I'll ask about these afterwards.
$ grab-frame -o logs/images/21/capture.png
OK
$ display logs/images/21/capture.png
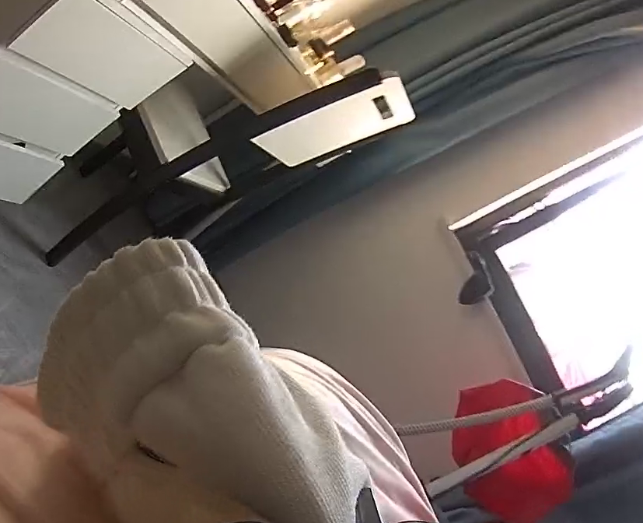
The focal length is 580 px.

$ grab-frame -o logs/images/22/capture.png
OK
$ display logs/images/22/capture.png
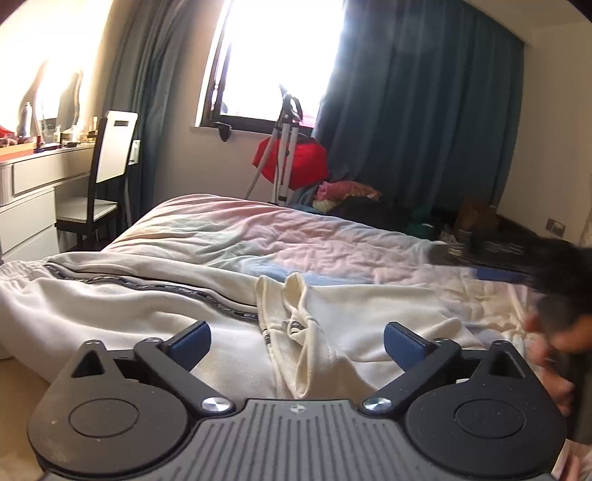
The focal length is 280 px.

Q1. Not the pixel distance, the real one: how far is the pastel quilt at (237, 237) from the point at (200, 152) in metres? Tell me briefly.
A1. I'd say 1.55 m.

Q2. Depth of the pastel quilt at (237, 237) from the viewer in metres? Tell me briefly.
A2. About 0.57 m.

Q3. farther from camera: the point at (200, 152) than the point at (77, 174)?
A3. yes

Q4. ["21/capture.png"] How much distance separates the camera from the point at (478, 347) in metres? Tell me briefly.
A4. Approximately 1.90 m.

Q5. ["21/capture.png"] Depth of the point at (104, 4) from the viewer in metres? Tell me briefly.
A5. Depth: 0.86 m.

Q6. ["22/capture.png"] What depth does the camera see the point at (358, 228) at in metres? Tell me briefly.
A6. 0.81 m from the camera.

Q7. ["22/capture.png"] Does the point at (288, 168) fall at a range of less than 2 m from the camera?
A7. yes

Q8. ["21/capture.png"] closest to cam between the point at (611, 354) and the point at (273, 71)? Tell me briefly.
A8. The point at (273, 71) is closest.

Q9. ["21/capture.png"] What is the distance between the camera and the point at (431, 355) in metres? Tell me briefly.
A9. 1.93 m.

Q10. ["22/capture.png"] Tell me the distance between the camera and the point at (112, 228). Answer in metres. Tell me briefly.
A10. Approximately 1.65 m.

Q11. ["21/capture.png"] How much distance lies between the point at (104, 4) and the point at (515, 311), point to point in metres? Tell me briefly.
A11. They're about 1.56 m apart.

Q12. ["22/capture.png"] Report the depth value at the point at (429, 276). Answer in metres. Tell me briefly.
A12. The depth is 0.61 m.

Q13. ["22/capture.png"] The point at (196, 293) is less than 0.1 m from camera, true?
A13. no

